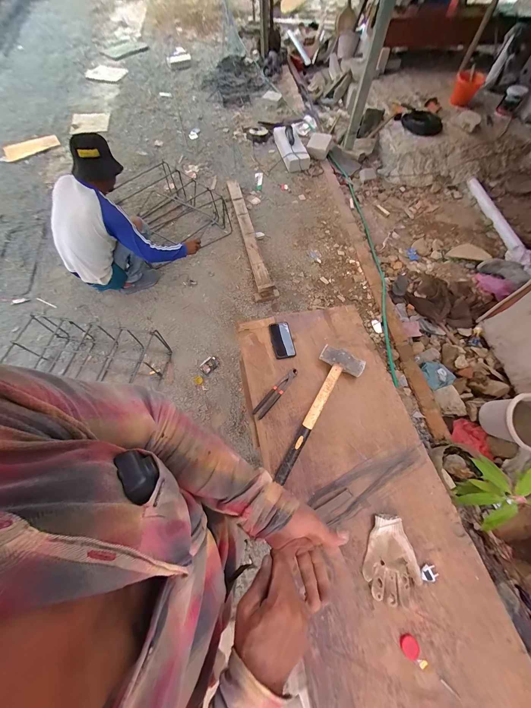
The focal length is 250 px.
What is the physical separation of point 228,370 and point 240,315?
37.8 centimetres

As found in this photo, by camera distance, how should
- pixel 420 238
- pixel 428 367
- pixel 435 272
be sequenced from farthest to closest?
pixel 420 238
pixel 435 272
pixel 428 367

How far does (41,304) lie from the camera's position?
1.44m

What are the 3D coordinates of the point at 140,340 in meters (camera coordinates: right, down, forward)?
(-0.718, -0.075, 1.450)

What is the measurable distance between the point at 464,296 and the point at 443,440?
89.6 cm

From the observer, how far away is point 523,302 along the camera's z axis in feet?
4.07

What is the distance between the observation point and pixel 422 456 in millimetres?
777

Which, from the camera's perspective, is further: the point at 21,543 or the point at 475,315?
the point at 475,315

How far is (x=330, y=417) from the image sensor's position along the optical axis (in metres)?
0.83

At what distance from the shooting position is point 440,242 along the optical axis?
1.84 m

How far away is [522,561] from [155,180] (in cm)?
292.8

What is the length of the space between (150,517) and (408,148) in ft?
9.17

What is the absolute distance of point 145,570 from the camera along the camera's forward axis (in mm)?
186

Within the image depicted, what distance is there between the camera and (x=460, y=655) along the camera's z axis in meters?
0.57

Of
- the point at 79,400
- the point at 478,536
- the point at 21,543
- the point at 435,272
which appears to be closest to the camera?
the point at 21,543

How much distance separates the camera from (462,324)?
59.82 inches

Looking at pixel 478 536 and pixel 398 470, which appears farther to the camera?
pixel 478 536

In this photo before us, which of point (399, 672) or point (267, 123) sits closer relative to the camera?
point (399, 672)

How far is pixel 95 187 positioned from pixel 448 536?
74.07 inches

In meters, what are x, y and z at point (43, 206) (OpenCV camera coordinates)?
(-1.471, -0.982, 1.677)

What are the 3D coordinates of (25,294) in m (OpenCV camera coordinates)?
(-1.377, -0.344, 1.451)

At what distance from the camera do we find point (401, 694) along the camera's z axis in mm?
547

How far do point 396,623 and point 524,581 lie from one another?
91.0cm
